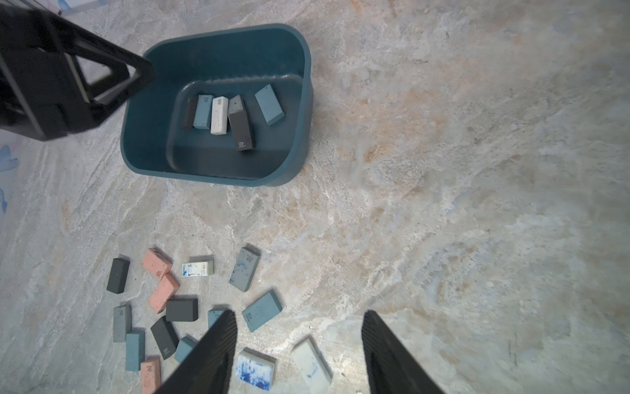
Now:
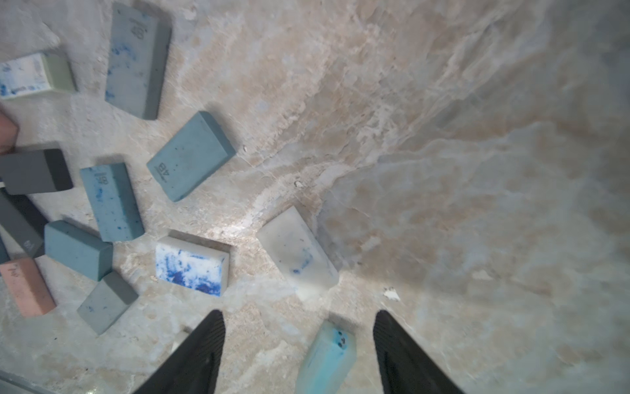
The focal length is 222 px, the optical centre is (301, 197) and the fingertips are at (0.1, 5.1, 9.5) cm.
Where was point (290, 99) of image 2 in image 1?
[307, 288]
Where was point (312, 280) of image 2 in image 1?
[318, 382]
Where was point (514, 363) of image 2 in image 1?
out of view
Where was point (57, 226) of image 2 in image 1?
[185, 340]
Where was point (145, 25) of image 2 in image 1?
[252, 257]
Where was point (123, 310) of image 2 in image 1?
out of view
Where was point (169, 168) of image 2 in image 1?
[252, 315]
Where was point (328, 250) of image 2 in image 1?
[326, 364]
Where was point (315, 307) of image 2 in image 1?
out of view
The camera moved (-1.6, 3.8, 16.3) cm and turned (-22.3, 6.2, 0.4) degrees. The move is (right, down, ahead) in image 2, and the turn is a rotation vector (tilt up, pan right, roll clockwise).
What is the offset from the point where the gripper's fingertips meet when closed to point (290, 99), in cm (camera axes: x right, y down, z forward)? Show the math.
Match in image 1: (307, 288)
Lens distortion: small, but non-square pixels can throw off triangulation
Estimated depth ≈ 10.7 cm
Right of the camera ≈ -0.5 cm
Down from the camera ≈ -4.4 cm
Offset = (right, down, depth) - fingertips = (-0.5, -4.4, 10.7) - (0.1, 5.1, 9.5) = (-0.6, -9.5, 1.2) cm
Between the fingers? no
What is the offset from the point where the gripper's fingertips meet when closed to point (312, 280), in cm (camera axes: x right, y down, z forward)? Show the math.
Match in image 1: (318, 382)
Lens distortion: small
Corrected for the turn = (318, 382) rotated by (22.3, -6.2, -0.4) degrees = (293, 267)
Parallax in x = 293 - 312 = -19 px
Pixels from centre = 293 - 301 = -8 px
Depth = (focal length · move right - pixels from centre · move ahead) / parallax = (222 · (-1.6) - (-8) · 16.3) / (-19) = (-355.2 - (-130.4)) / (-19) = -224.8 / (-19) = 11.8 cm
Right of the camera ≈ 0.6 cm
Down from the camera ≈ 4.1 cm
Offset = (right, down, depth) - fingertips = (0.6, 4.1, 11.8) - (0.1, 5.1, 9.5) = (0.5, -1.0, 2.3) cm
Between the fingers? no
